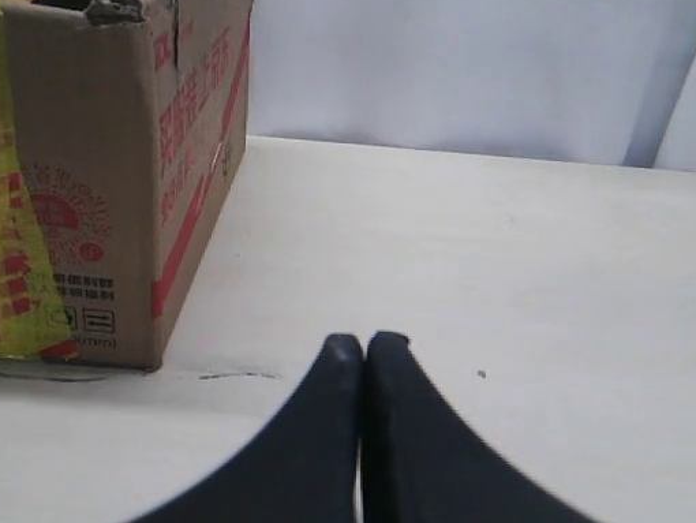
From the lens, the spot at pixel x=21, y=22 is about 27.6 cm away.
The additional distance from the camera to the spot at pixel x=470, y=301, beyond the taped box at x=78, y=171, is 16.1 cm.
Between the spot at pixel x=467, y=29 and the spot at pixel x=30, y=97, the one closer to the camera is the spot at pixel x=30, y=97.
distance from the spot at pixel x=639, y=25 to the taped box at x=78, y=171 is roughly 54.1 cm
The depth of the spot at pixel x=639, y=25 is 63.0 cm.
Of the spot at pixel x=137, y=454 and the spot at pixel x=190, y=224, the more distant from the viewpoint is the spot at pixel x=190, y=224.
